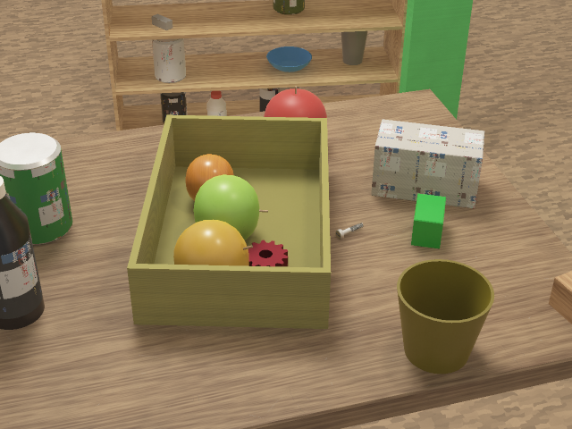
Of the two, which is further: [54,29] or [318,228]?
[54,29]

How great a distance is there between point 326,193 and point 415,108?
1.181ft

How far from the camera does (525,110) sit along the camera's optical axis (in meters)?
2.762

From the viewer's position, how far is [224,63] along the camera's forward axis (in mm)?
2627

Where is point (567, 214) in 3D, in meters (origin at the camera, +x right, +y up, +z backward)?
(0.723, 0.001, -2.331)

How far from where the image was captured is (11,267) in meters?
0.885

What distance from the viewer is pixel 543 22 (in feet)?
10.755

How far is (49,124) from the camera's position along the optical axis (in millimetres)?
2669

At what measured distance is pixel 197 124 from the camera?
1132mm

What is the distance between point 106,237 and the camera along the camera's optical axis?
105.4 cm

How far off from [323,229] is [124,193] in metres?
0.302

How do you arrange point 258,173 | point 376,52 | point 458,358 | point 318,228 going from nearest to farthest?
point 458,358 → point 318,228 → point 258,173 → point 376,52

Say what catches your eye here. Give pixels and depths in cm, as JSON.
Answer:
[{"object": "can", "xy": [37, 184], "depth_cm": 99.0}, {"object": "block", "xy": [428, 221], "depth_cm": 102.2}]

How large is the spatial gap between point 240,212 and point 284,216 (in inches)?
4.13

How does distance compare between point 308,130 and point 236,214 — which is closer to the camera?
point 236,214

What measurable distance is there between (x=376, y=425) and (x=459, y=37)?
1.040 metres

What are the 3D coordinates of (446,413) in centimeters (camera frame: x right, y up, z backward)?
(31.6, -39.1, -178.8)

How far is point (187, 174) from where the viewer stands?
1.075 meters
